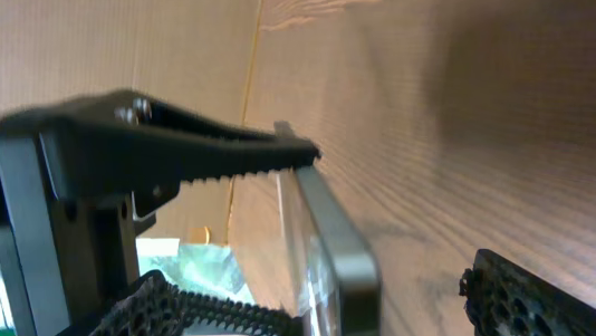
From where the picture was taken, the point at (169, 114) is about 5 inches away.
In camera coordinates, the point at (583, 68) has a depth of 6 inches.
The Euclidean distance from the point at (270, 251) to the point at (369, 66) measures 13 inches.
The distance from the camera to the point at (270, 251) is 21 inches.
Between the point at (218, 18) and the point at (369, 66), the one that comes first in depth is the point at (369, 66).
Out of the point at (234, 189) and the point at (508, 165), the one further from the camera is the point at (234, 189).
